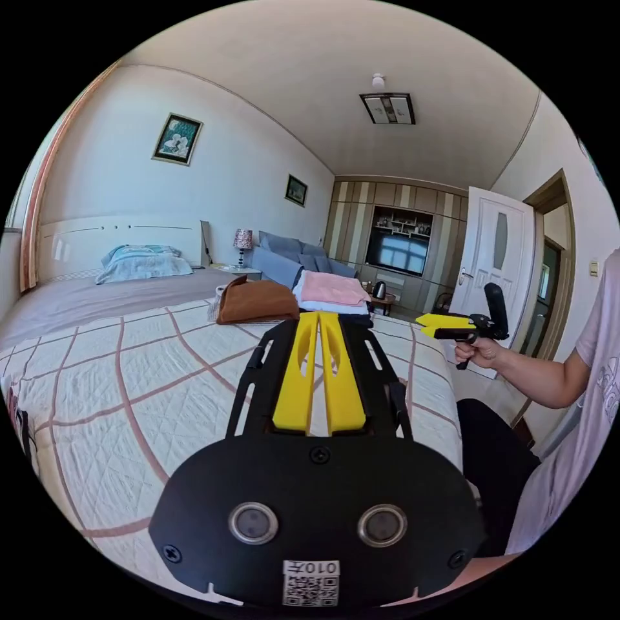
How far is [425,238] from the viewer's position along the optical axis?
130.16 inches

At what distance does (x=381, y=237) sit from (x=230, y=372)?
4332 millimetres

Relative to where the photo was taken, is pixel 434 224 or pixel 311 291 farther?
pixel 434 224

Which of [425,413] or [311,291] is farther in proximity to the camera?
[311,291]

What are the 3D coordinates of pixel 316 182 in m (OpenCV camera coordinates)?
(0.111, -2.918, 3.309)

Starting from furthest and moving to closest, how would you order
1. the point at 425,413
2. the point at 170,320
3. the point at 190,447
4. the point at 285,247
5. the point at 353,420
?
the point at 285,247 → the point at 170,320 → the point at 425,413 → the point at 190,447 → the point at 353,420

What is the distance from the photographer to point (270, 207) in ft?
8.577

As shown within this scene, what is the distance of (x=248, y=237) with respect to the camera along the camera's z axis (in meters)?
2.239

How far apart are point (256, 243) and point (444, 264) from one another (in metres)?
3.661

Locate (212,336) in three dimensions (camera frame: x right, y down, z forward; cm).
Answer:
(-29.9, 6.1, 49.3)

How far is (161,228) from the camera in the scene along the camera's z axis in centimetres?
139.4

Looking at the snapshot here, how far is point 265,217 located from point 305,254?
1.036m

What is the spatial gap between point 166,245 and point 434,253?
4.512 metres

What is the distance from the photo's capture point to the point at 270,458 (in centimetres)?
4.5

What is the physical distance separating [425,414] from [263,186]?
3179 millimetres

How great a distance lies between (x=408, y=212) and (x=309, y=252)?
2474 millimetres

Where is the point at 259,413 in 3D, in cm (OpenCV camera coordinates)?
(-2.1, 3.8, 6.3)

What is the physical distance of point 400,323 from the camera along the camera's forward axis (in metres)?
0.873

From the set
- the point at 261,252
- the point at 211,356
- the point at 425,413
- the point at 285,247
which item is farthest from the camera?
the point at 285,247

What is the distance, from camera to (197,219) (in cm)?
173.6

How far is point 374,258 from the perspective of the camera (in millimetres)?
3938

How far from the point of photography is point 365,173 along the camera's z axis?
336.6cm

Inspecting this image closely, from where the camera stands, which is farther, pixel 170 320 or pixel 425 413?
pixel 170 320
